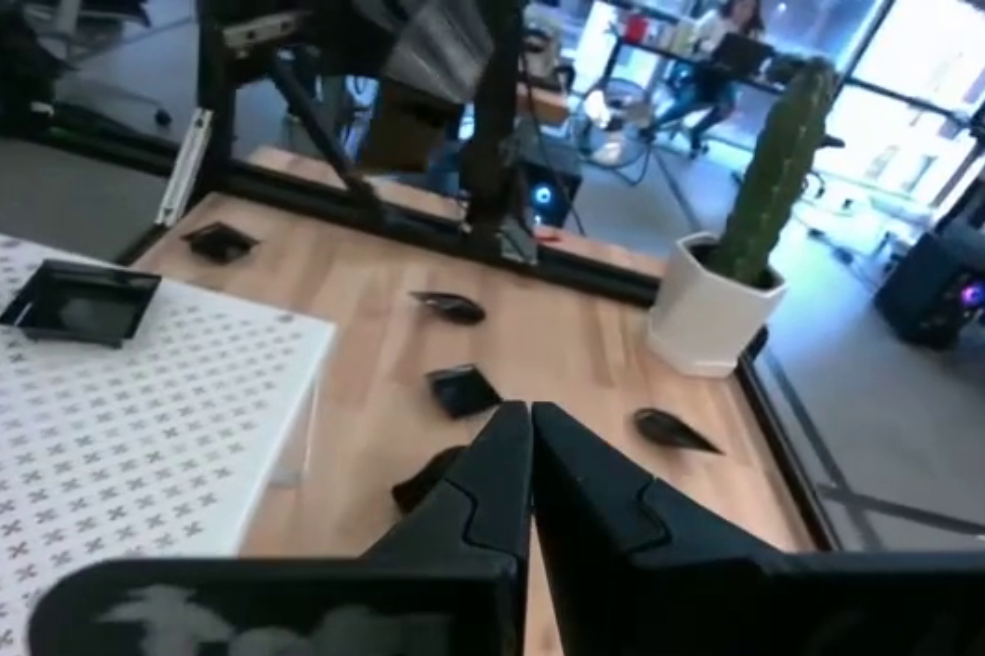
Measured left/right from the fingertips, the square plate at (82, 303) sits 23.5 cm left.
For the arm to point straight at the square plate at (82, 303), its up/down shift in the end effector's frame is 4.7 cm down.
